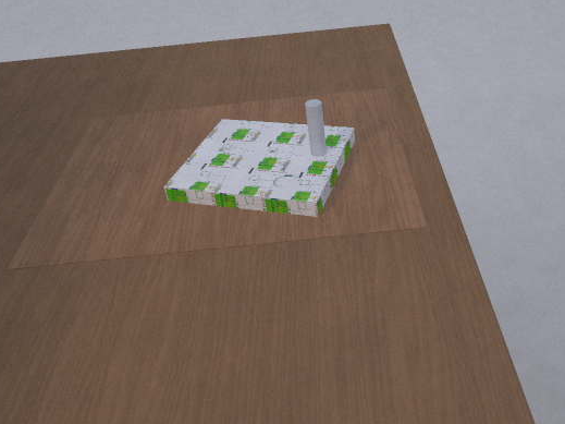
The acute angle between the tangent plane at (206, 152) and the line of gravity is 90 degrees.
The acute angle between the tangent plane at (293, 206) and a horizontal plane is 90 degrees.
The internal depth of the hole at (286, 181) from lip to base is 3 millimeters.
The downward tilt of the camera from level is 36 degrees.
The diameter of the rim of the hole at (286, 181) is 26 millimeters.
